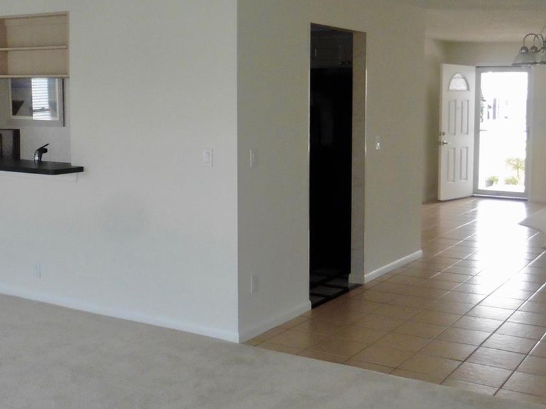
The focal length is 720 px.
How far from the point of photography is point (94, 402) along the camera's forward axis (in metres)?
3.58

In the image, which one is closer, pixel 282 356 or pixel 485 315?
pixel 282 356

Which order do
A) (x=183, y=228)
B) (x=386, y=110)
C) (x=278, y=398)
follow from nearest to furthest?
(x=278, y=398) → (x=183, y=228) → (x=386, y=110)

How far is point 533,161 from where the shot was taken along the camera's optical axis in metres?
10.3

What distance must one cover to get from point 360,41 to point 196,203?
1.95 meters

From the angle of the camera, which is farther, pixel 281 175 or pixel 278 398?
pixel 281 175

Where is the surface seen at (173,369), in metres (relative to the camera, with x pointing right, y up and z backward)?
(-0.52, -0.88, -3.96)

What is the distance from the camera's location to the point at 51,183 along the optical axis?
515 centimetres

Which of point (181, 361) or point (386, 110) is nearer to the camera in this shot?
point (181, 361)

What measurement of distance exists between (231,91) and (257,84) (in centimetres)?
22

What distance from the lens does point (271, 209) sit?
15.0ft

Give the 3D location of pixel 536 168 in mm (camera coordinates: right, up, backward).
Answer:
(3886, 522, -10263)

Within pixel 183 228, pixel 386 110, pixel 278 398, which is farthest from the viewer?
pixel 386 110

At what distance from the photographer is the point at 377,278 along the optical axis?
5.87m

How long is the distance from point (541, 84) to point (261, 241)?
713 cm

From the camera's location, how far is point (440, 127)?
33.4 ft

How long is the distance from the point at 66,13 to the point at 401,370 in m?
3.23

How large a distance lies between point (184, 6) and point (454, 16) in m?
3.47

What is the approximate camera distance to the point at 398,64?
595 cm

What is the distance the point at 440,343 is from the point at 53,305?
2.69 meters

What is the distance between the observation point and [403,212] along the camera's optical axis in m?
6.27

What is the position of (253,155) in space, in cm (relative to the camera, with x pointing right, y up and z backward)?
(-12, 30, -439)

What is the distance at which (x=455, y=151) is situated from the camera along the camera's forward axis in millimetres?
10444
